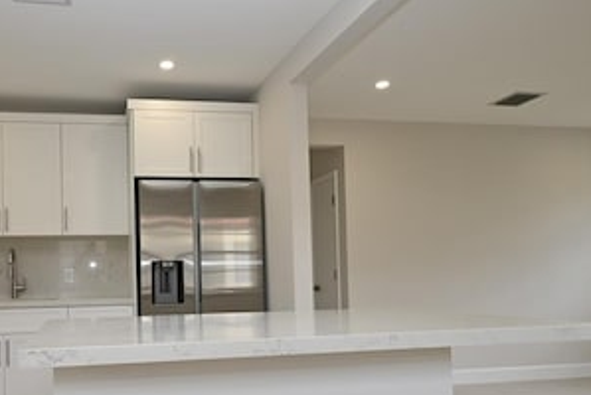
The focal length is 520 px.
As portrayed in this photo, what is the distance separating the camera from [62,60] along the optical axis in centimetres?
321

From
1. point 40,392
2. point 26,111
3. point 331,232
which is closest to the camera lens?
point 40,392

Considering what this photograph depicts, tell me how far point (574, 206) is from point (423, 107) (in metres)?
2.12

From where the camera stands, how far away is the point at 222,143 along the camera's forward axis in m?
3.90

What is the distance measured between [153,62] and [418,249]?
3.15 metres

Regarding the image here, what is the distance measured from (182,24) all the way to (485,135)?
3.77 meters

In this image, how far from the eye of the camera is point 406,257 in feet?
17.3

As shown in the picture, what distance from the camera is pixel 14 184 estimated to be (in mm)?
3595

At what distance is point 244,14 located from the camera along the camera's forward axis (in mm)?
2979

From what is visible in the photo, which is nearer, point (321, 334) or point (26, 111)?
point (321, 334)

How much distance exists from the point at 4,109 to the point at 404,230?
377cm

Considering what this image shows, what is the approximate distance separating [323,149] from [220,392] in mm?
4084

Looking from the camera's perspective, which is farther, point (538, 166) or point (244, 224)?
point (538, 166)

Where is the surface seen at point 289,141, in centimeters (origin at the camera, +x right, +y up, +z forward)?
(-8, 35, 352)

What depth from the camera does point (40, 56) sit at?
312cm

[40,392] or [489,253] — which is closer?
[40,392]

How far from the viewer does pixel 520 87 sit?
15.9 feet

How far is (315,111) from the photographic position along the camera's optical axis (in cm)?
501

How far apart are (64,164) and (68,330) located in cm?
269

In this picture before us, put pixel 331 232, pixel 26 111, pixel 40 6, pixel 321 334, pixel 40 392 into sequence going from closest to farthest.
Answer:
pixel 321 334, pixel 40 6, pixel 40 392, pixel 26 111, pixel 331 232

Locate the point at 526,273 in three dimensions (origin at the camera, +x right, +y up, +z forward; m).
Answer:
(2.18, -0.80, 5.79)

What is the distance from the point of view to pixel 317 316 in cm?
184

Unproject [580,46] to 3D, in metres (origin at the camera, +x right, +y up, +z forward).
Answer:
(1.76, 0.94, 4.10)
